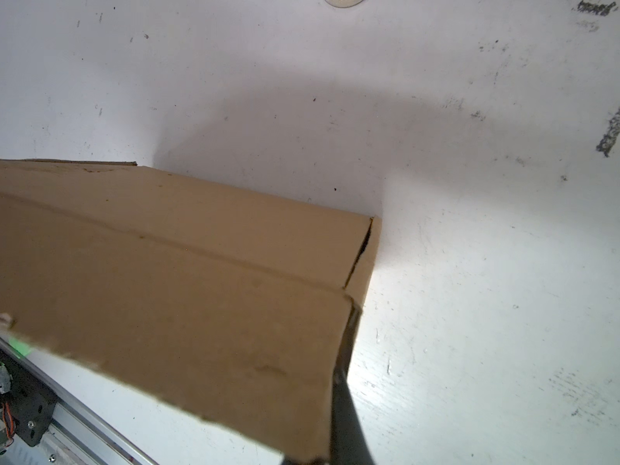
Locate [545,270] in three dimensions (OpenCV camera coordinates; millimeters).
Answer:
(197, 30, 205)

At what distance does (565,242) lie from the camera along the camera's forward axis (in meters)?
0.20

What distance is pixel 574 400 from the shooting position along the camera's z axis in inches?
7.83

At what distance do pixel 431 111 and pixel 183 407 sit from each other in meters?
0.26

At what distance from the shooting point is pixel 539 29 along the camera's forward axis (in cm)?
20.6

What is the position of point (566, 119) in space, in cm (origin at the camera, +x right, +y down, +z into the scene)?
(21.4, -8.8, 20.0)

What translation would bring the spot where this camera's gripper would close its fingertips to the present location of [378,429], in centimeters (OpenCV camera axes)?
(6.1, 12.8, 15.3)

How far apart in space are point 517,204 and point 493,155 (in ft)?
0.15

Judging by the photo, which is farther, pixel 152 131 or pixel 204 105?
pixel 152 131

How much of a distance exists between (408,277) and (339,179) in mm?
111

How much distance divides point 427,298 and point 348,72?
22.0cm

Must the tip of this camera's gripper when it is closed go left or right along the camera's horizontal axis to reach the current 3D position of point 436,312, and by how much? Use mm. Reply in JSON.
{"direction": "right", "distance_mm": 110}

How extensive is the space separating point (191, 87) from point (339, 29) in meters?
0.18

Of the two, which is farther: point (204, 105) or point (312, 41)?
point (204, 105)

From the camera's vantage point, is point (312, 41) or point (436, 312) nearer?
point (436, 312)

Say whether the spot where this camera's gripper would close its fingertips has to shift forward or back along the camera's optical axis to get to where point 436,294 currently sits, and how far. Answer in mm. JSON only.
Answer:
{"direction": "forward", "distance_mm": 137}

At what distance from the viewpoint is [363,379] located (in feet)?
0.83

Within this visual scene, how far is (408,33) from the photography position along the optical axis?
24.0 centimetres

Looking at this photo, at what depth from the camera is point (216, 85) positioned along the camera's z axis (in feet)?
1.00

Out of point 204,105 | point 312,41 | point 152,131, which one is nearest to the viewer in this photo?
point 312,41

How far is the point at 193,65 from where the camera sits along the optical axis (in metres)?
0.32

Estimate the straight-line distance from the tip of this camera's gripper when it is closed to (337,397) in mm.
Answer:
20

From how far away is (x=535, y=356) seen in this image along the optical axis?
0.682 ft

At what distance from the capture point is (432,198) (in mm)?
233

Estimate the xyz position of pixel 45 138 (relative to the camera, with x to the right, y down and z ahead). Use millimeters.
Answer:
(-370, -124, 392)

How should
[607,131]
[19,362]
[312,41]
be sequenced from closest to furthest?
[607,131], [312,41], [19,362]

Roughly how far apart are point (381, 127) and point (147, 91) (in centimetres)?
29.2
